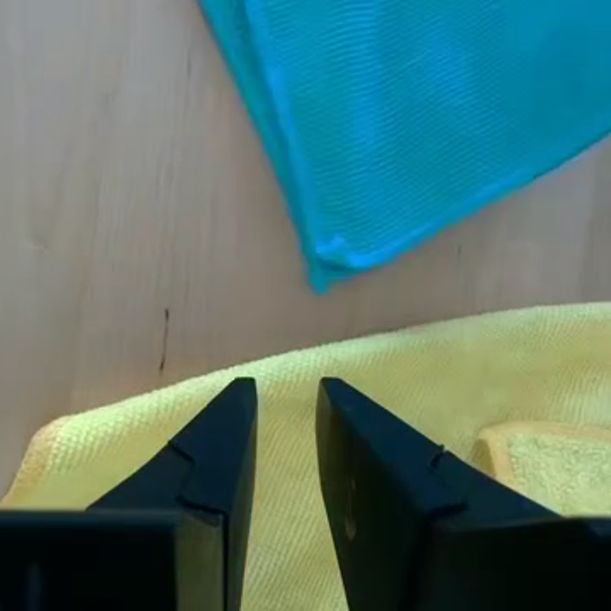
**How far the fingers are from the yellow towel seen at (506, 391)?
(A) 6 centimeters (B) 26 centimeters (C) 12 centimeters (D) 3 centimeters**
C

